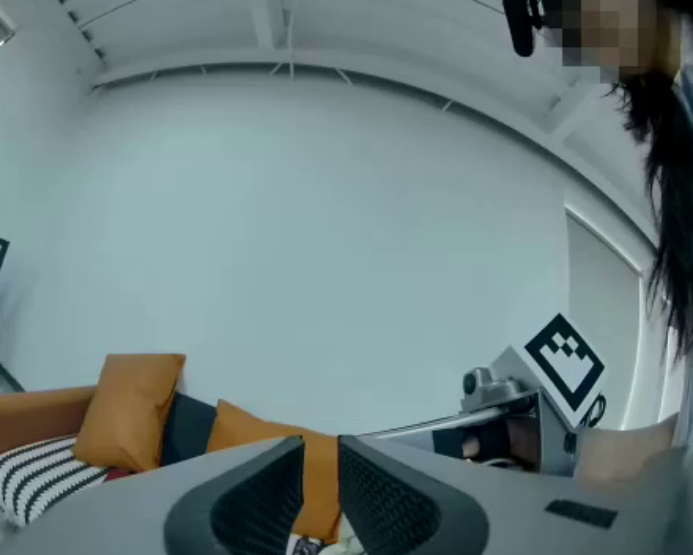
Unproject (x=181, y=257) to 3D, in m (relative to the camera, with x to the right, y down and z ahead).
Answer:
(-0.781, -0.119, 1.000)

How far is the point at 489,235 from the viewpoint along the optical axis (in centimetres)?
124.4

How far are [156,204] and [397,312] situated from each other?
1379 mm

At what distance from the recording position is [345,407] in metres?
0.889

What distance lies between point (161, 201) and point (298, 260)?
863 mm

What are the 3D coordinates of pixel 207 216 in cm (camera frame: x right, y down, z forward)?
(-68.2, -32.3, 107.8)

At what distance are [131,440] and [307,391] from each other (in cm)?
68.1

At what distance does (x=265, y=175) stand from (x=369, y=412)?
1.244 m

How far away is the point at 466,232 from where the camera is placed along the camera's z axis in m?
1.227

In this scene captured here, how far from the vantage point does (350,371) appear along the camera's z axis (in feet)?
3.084

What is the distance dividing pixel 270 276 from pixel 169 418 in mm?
748

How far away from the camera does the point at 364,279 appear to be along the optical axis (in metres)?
1.072

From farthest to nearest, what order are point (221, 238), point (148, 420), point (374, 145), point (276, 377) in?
point (374, 145), point (221, 238), point (276, 377), point (148, 420)

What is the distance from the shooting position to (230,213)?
1095mm

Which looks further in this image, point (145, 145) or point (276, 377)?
point (145, 145)

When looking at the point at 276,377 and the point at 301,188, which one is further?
the point at 301,188

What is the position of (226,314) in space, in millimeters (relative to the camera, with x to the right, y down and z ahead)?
(-522, 150, 946)

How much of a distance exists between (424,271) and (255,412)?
0.985 meters

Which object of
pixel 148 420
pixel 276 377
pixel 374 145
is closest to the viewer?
pixel 148 420

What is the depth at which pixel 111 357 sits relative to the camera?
729 millimetres

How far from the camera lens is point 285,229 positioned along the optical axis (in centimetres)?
109.9

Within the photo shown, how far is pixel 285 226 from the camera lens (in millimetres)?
1103

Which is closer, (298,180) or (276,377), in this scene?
(276,377)
